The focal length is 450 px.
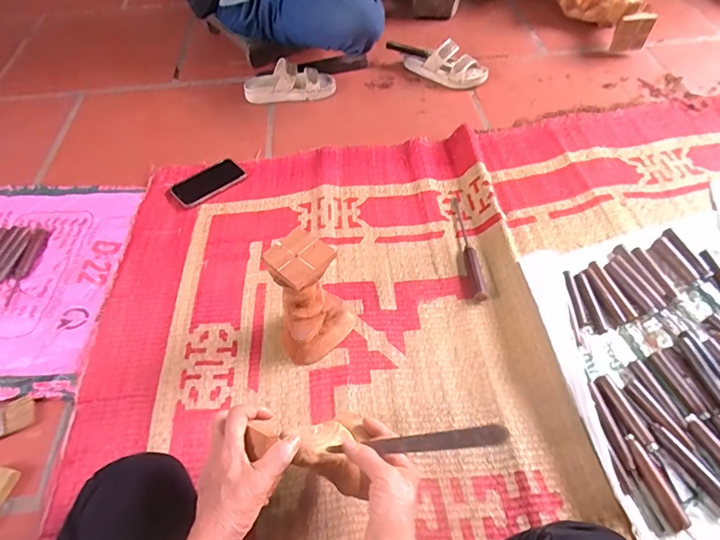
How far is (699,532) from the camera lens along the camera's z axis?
0.549m

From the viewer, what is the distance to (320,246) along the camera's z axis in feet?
2.051

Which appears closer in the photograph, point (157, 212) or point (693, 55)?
point (157, 212)

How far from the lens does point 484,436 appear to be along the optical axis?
49.4 centimetres

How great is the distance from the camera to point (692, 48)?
3.808ft

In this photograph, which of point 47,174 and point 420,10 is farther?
point 420,10

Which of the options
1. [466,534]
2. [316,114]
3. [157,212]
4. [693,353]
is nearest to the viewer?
[466,534]

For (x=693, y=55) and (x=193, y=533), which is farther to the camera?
(x=693, y=55)

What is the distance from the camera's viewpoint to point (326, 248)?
24.46 inches

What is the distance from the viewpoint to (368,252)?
0.831 metres

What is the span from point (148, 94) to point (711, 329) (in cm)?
122.6

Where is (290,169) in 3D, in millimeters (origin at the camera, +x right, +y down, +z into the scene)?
(-150, -215, 969)

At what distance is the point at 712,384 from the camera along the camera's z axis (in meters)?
0.630

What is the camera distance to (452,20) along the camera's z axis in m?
1.314

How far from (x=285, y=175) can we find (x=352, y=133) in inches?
8.43

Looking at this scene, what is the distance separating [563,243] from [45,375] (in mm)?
880

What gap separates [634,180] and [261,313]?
777 millimetres

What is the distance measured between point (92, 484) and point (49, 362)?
28.7 centimetres

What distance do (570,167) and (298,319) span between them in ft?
2.151

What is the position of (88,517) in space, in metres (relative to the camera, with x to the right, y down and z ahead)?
(-0.282, 0.257, 0.469)

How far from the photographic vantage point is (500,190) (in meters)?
0.908

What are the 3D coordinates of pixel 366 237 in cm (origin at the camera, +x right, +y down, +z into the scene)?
(1.2, -6.2, 85.4)

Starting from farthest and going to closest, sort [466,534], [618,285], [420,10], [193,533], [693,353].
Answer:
[420,10]
[618,285]
[693,353]
[466,534]
[193,533]
